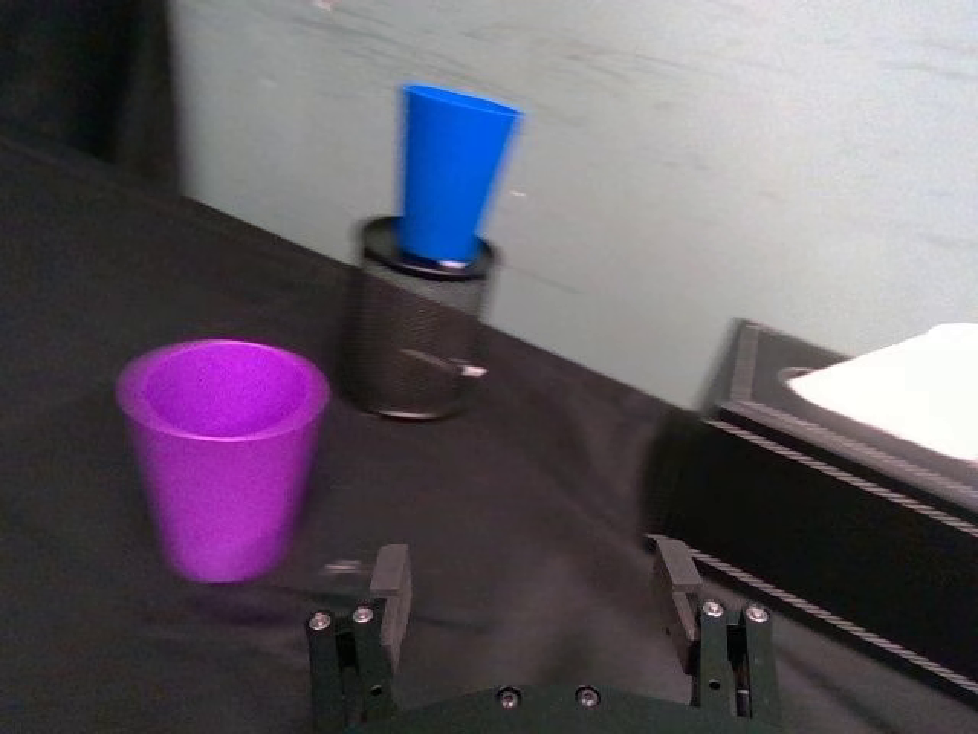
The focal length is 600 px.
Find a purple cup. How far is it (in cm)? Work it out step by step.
Position in the image: (222, 413)
Edge pixels: (206, 341), (275, 563)
Size in pixels = √((275 − 206)² + (563 − 341)²) = 232 px
Physical size ≈ 9.5 cm
Distance = focal length × physical size ÷ size in pixels = 600 × 9.5 ÷ 232 = 24.6 cm
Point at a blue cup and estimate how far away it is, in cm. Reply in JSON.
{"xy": [456, 138], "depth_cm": 29.3}
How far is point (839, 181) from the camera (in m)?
0.572
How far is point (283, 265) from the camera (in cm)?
50.9
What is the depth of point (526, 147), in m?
0.702
